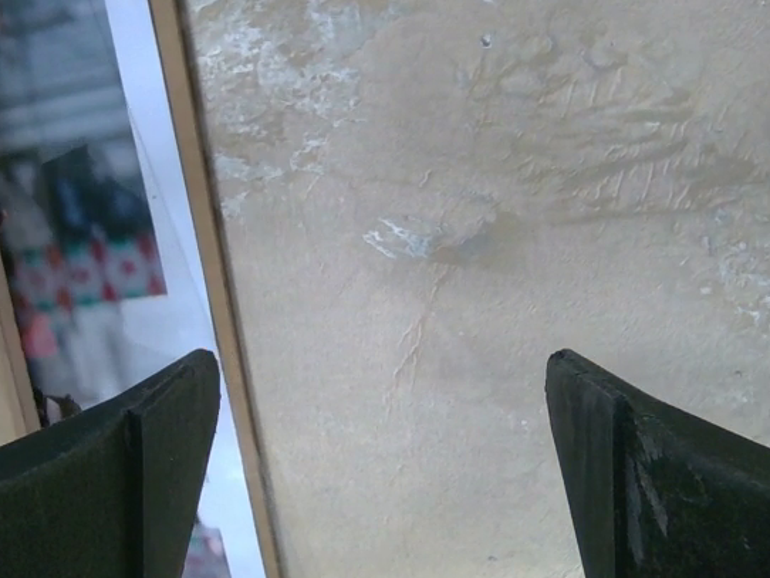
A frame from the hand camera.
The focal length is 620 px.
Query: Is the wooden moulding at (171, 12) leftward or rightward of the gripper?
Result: left
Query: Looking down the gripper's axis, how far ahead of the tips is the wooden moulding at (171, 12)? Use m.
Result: approx. 0.131 meters
